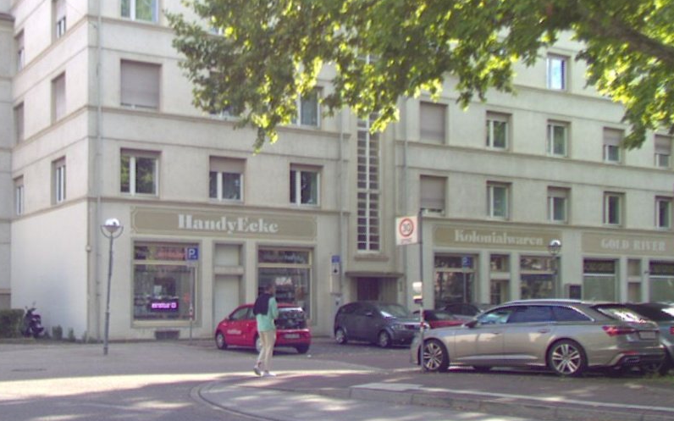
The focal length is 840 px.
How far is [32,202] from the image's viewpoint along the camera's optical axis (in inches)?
1267

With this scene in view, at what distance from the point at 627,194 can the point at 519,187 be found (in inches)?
291

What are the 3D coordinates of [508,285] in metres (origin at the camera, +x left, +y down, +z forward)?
(-7.35, 3.26, 39.72)

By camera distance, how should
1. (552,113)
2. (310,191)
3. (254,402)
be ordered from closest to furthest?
(254,402), (310,191), (552,113)

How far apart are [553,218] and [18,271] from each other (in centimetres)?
2451

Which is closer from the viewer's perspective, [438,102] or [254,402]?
[254,402]

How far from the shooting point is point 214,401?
1224cm

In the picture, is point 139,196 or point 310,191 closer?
point 139,196

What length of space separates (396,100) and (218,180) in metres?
12.5

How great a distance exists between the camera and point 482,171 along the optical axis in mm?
39075

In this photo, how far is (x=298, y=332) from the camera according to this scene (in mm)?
24877

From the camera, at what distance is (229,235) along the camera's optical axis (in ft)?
101

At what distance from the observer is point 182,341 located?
29.2 metres

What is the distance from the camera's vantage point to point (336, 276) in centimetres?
3305

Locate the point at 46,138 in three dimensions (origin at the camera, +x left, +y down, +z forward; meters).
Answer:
(11.00, -2.78, 31.09)

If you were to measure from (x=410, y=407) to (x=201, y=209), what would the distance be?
61.9 feet

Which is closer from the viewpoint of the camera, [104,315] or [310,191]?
[104,315]

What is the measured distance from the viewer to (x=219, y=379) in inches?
630

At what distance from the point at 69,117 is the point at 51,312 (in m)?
6.99

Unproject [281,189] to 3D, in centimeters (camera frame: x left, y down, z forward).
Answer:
(212, -78, 3244)

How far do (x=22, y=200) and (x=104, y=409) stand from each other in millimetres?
24146

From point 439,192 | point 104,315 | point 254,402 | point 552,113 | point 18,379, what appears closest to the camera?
point 254,402

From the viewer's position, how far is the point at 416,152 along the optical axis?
36.8 m
